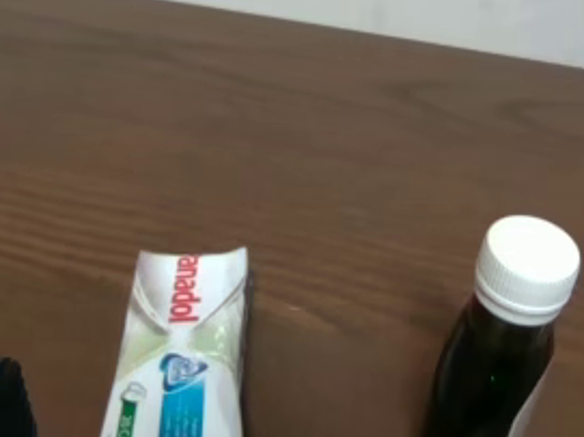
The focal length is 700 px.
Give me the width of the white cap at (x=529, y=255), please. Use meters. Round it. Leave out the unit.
0.03
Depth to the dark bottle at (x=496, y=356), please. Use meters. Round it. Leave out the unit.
0.22
